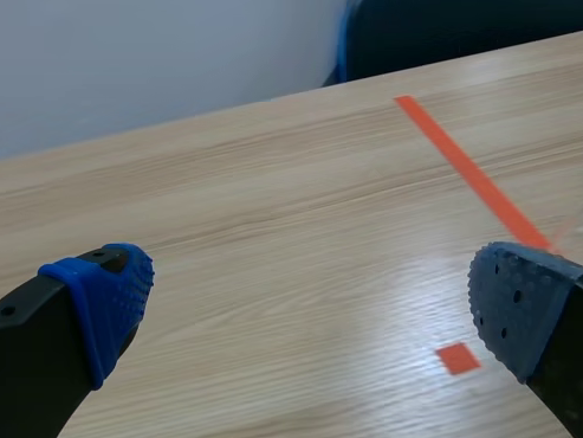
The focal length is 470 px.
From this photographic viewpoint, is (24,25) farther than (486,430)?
Yes

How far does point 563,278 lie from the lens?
0.284 feet

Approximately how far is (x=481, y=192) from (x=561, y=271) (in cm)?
33.8

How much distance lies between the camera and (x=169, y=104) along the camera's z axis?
99.5 cm

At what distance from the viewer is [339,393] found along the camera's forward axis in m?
0.280

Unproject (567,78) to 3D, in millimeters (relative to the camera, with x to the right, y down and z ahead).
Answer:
(306, -156, 533)

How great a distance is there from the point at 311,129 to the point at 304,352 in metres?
0.276

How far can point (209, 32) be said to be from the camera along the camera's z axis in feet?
3.541

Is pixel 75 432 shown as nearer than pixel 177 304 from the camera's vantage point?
Yes

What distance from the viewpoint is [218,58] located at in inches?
43.98

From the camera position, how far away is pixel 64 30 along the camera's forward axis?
2.536 ft

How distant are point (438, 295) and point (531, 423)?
99mm

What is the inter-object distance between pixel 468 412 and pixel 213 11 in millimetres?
1039

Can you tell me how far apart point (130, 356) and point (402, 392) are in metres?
0.182

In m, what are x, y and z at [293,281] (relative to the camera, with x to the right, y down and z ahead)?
(0.002, 0.047, 0.351)

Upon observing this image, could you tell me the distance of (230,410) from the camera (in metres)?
0.278

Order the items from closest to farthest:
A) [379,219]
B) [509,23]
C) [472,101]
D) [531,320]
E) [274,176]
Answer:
[531,320] → [379,219] → [274,176] → [472,101] → [509,23]

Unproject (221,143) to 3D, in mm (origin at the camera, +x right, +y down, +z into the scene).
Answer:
(-76, -81, 507)

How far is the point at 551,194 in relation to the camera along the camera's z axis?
0.395m

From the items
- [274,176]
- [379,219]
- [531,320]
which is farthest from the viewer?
[274,176]

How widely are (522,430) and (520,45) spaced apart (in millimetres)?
511

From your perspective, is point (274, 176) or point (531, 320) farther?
point (274, 176)

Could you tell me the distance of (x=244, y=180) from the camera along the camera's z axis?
45.3cm
